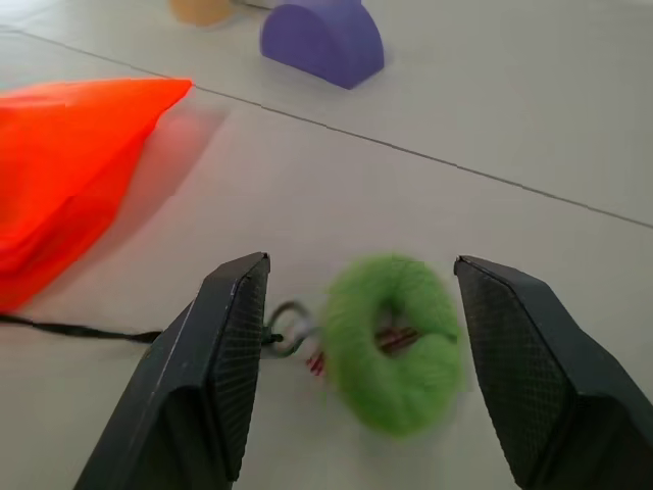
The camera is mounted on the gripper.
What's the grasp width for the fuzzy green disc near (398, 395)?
The fuzzy green disc near (398, 395): about 4.9cm.
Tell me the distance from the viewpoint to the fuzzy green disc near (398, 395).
Its depth is about 12.7cm.
